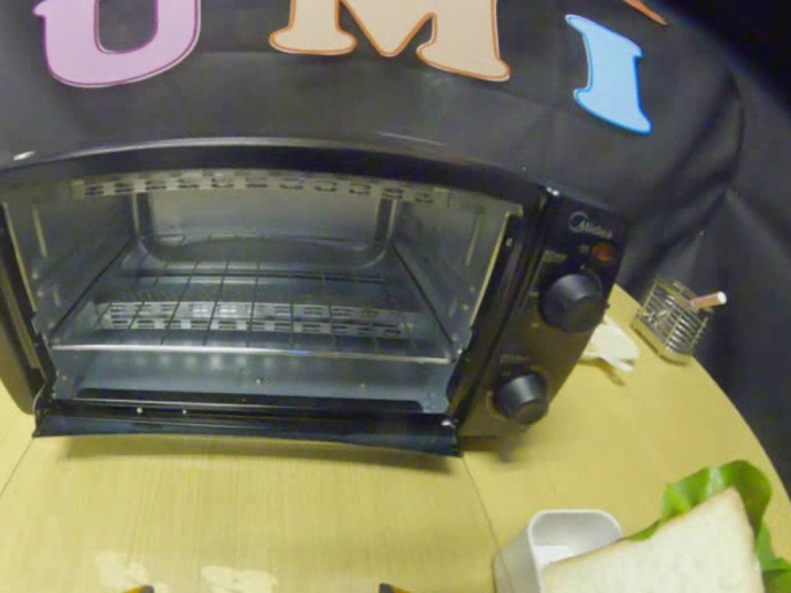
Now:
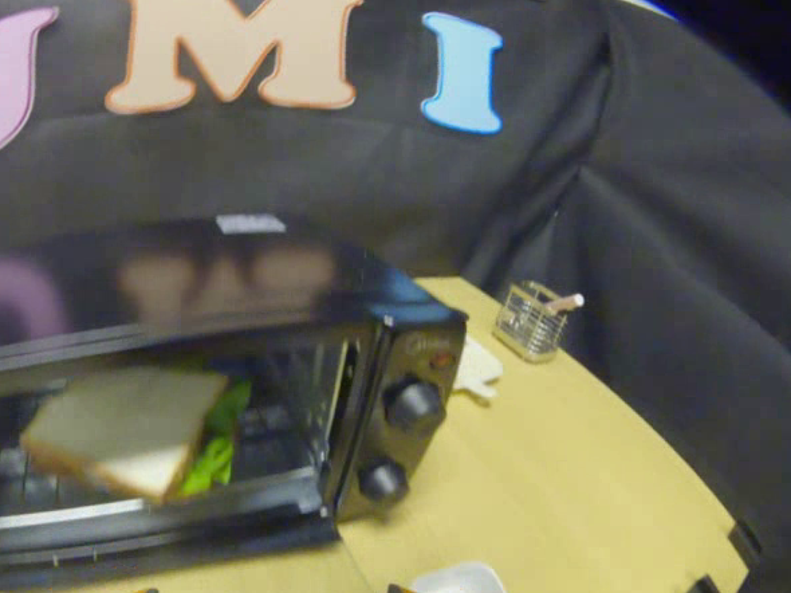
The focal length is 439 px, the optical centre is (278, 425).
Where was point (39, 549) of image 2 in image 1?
[126, 395]
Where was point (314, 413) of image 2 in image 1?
[459, 301]
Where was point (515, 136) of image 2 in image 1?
[665, 141]
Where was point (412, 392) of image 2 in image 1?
[569, 280]
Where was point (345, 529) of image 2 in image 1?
[462, 451]
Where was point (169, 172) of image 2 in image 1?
[335, 113]
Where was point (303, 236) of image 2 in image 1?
[463, 151]
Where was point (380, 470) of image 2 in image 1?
[518, 379]
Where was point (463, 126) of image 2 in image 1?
[615, 121]
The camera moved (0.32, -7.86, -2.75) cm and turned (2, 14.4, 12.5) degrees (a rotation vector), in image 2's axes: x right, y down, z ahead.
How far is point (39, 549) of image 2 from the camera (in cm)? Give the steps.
Same point in image 1: (126, 395)
Lens distortion: too large to triangulate
Depth ≈ 25.4 cm
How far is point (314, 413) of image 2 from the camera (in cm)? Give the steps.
Same point in image 1: (459, 301)
Lens distortion: too large to triangulate
Depth ≈ 27.6 cm
